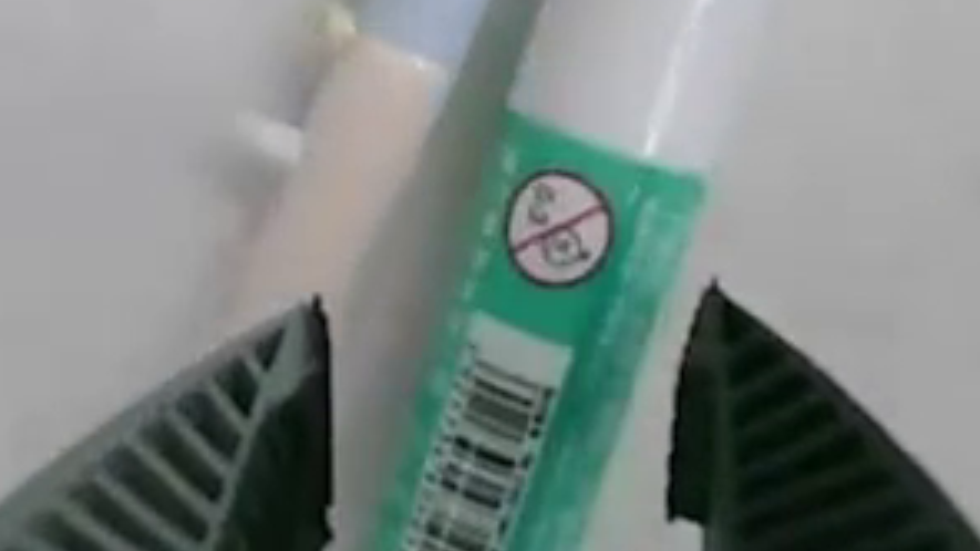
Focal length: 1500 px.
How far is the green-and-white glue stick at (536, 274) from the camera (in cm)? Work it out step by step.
Actual size ≈ 1.8 cm
Edges: (465, 251), (654, 314)
Apparent size = √((654 - 465)² + (314 - 251)²) = 199 px
Depth = focal length · actual size / apparent size = 1500 · 1.8 / 199 = 13.6 cm
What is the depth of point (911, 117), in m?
0.145
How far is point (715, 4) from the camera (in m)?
0.141
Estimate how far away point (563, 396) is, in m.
0.133
